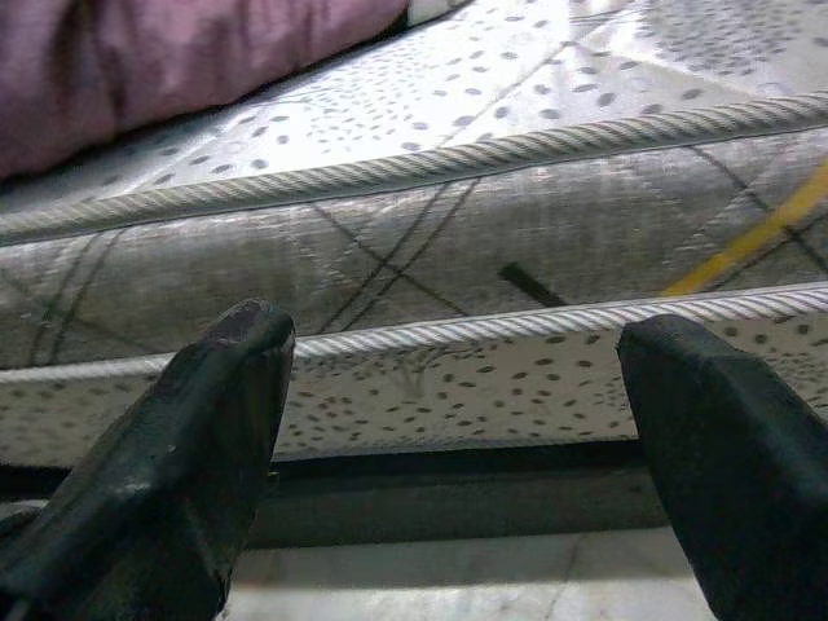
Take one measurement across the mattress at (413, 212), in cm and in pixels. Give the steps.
Physical span ≈ 22.8 cm
Edges: (408, 33), (420, 450)
Apparent span = √((420 − 408)² + (450 − 33)²) = 417 px
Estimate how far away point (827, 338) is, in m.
0.219
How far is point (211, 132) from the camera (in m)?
0.232
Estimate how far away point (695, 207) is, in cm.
18.6
